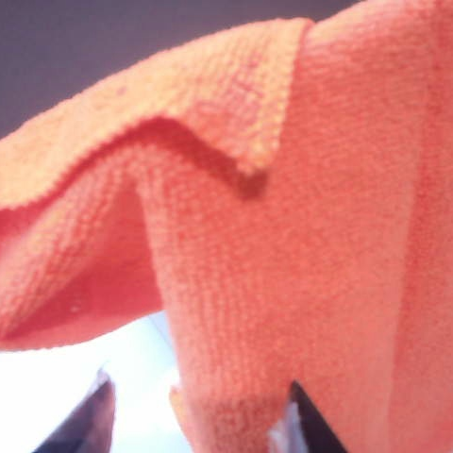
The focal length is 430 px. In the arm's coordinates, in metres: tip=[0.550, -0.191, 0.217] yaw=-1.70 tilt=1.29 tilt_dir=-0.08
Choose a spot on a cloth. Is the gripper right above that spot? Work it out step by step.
Cloth: at (308, 236)
Spot straight below the gripper: (198, 399)
Gap right in the picture ≈ 0.027 m
Gap up in the picture ≈ 0.026 m
Picture right, in the arm's axes = (cos(yaw), sin(yaw)) = (cos(-1.70), sin(-1.70)) = (-0.129, -0.992)
Picture up, in the arm's axes = (-sin(yaw), cos(yaw)) = (0.992, -0.129)
Move = gap right × picture right + gap up × picture up = 0.027 × (-0.129, -0.992) + 0.026 × (0.992, -0.129) = (0.022, -0.030) m
Target = tip + move = (0.550, -0.191) + (0.022, -0.030) = (0.572, -0.221) m
Length of the move = √(0.022² + (-0.030)²) = 0.037 m
Lined up (within 0.02 m)? 0.037 ≥ 0.02, so no
